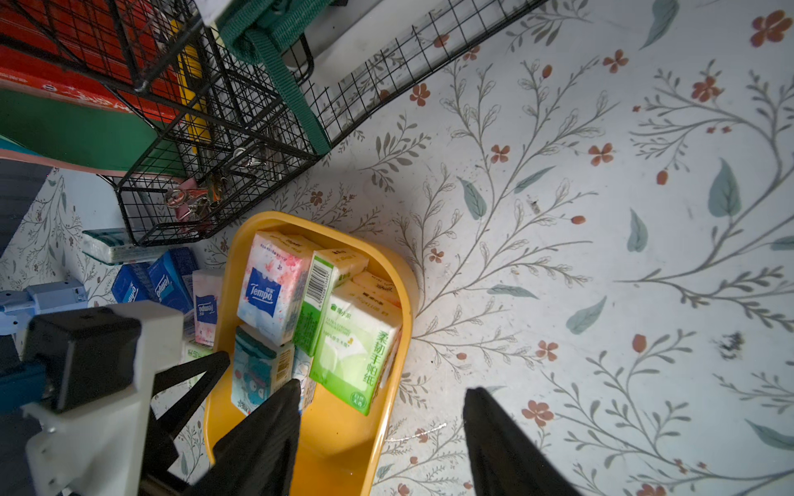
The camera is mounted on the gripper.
Query: Left or right: which way must the jaws travel to line up with the yellow tub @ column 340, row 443?
Result: left
Query: How much more must the gripper move forward for its fingers to be level with the yellow tub, in cm?
Result: 10.4
